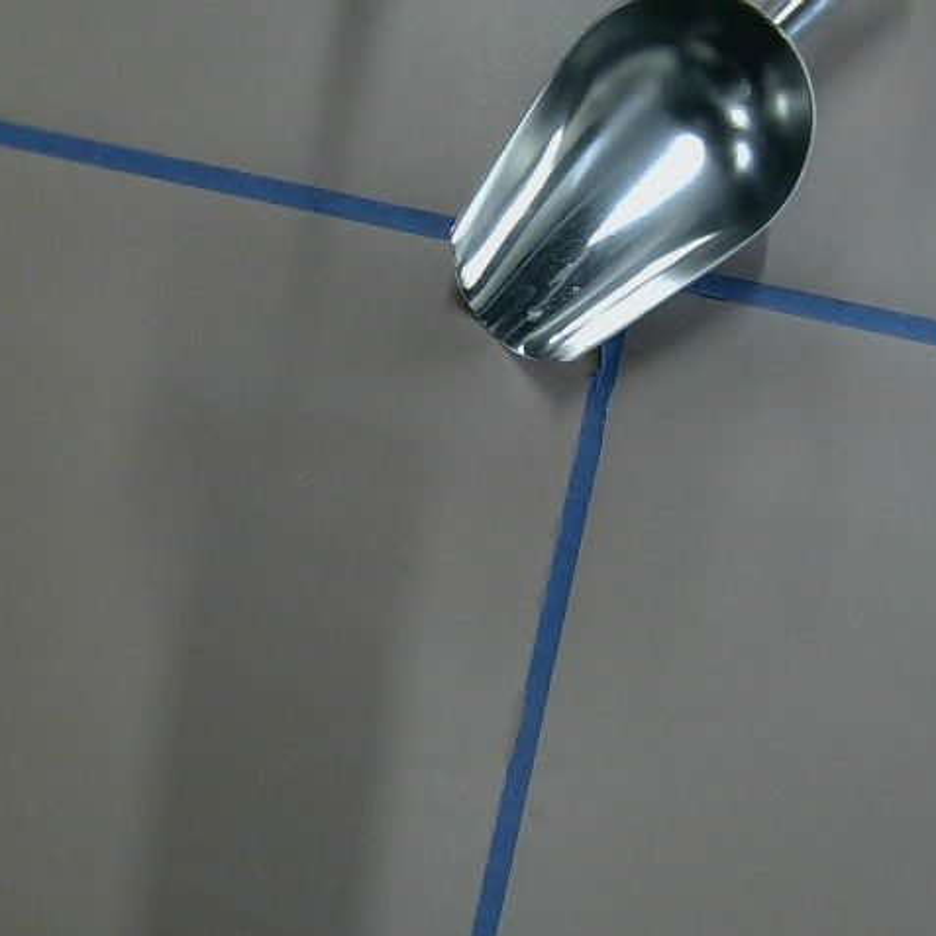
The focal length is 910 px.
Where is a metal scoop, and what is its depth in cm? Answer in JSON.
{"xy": [660, 148], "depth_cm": 34.5}
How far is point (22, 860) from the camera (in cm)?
37.0
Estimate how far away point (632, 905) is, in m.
0.370
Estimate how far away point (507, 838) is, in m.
0.370
